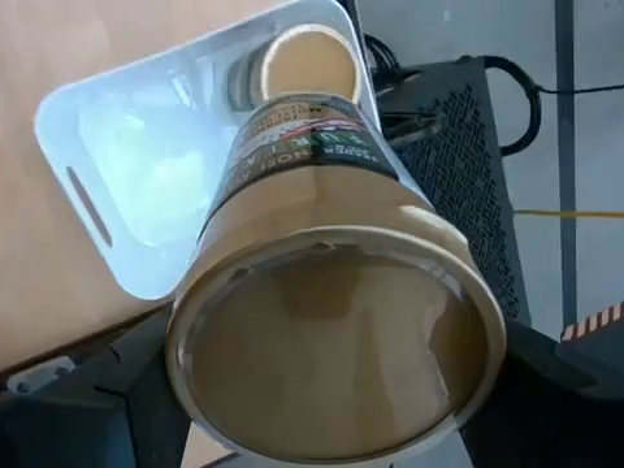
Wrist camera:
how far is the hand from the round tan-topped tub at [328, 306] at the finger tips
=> The round tan-topped tub at [328, 306] sits 4.1 cm from the gripper's fingertips.
